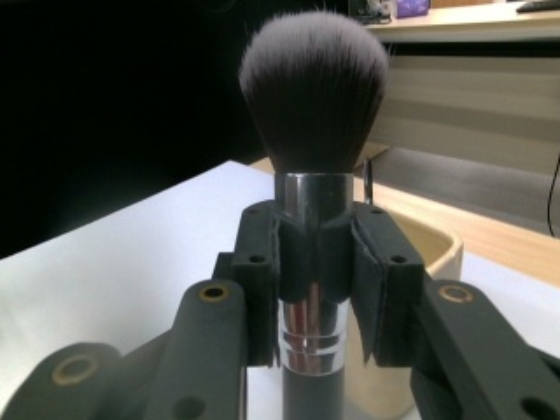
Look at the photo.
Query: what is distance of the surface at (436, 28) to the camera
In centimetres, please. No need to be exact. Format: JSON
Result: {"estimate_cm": 127}
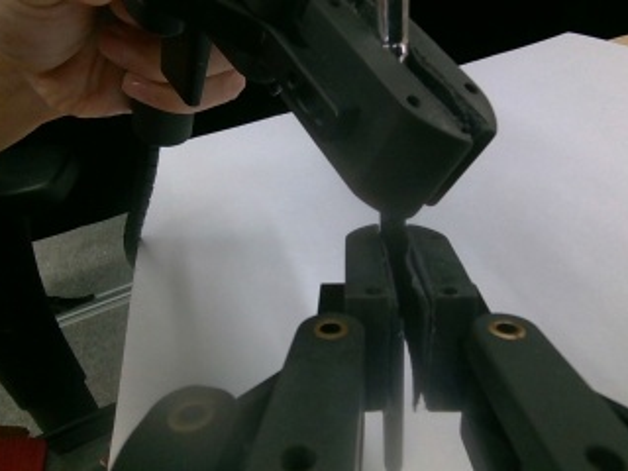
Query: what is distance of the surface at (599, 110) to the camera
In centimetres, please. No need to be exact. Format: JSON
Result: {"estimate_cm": 33}
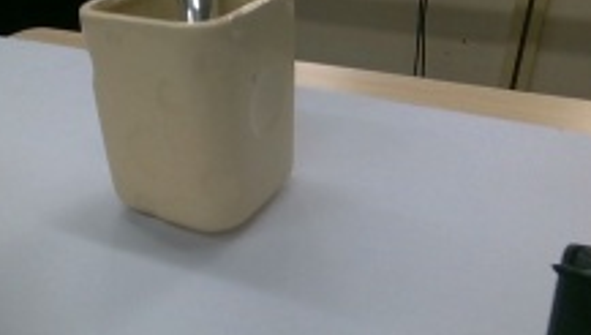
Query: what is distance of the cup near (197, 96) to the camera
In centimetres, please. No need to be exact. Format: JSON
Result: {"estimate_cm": 25}
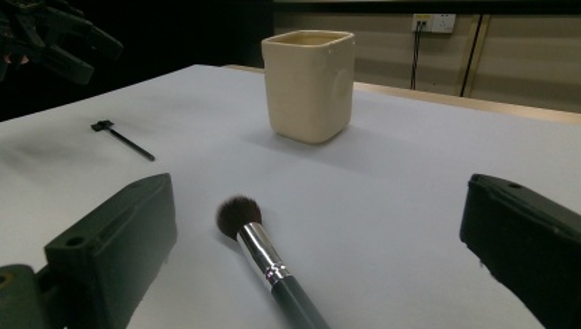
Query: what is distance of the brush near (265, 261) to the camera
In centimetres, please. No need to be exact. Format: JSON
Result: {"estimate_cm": 19}
